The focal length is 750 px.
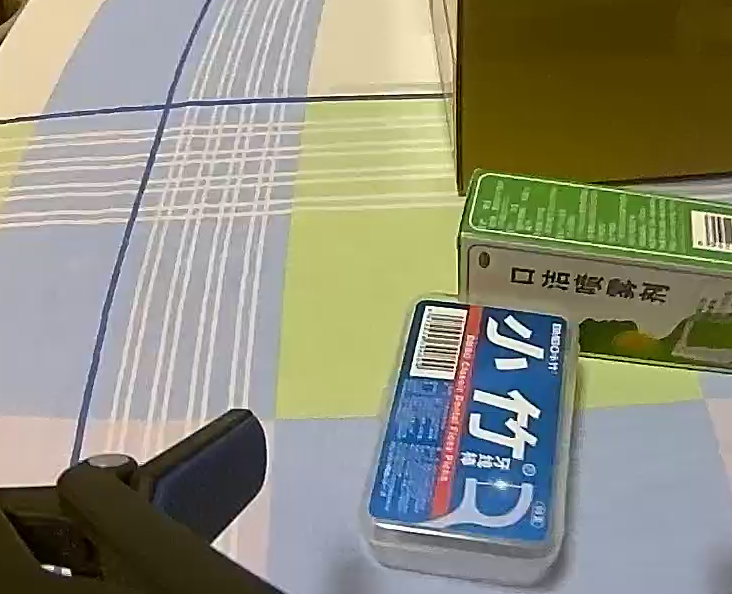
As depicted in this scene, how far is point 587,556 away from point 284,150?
0.215 m

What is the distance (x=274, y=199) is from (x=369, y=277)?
0.060 meters

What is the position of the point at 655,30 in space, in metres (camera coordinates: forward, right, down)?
(0.234, 0.099, -0.093)

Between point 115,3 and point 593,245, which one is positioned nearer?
point 593,245

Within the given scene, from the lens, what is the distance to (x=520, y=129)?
0.275 metres

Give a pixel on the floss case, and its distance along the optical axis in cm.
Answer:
(475, 431), 20.6 cm

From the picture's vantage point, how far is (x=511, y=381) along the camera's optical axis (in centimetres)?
21.4

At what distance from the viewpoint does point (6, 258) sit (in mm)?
307

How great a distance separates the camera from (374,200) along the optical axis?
0.308 meters

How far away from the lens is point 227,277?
11.43 inches

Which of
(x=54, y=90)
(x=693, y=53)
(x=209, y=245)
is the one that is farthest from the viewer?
(x=54, y=90)

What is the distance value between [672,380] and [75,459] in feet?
0.692

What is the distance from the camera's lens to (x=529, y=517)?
0.619 ft

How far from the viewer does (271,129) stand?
342 millimetres

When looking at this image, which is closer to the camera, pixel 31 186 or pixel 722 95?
pixel 722 95

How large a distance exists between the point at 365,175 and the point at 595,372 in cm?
13.1

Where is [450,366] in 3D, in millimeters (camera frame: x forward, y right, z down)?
(220, 25, 21)

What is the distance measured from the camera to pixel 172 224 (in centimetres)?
31.0
